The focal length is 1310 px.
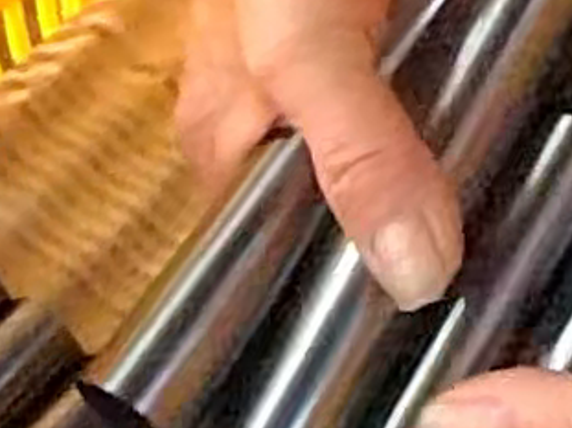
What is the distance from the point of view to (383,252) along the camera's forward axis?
0.269 m

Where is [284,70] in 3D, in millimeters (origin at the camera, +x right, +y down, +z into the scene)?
(0, -30, 274)

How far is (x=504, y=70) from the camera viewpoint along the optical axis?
0.298 metres

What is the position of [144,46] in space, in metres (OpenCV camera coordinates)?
(-0.047, -0.056, 0.437)

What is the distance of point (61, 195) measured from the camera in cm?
40.2

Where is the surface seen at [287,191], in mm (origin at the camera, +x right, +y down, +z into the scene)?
(0, -5, 295)

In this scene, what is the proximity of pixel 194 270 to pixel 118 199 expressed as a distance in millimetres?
119

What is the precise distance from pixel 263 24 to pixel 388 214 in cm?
4.9

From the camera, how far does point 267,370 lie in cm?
28.2

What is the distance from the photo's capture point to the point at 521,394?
0.260 metres

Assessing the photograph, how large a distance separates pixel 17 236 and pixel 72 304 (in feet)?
0.102

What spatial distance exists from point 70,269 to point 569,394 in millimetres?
174

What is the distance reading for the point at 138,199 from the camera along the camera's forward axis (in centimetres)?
40.1

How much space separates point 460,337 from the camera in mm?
292

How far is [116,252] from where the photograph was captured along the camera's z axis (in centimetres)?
38.8

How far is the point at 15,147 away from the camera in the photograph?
413mm
